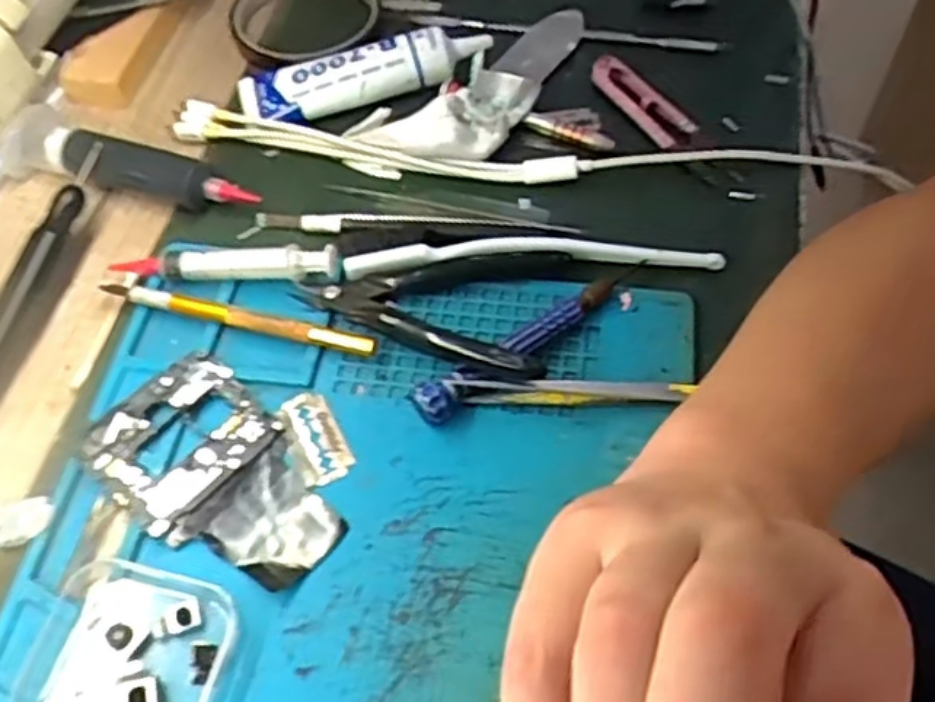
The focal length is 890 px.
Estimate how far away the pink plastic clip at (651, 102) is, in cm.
46.4
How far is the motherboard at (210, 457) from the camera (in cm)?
36.1
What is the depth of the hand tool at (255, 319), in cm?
39.2
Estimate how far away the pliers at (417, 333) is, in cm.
38.6
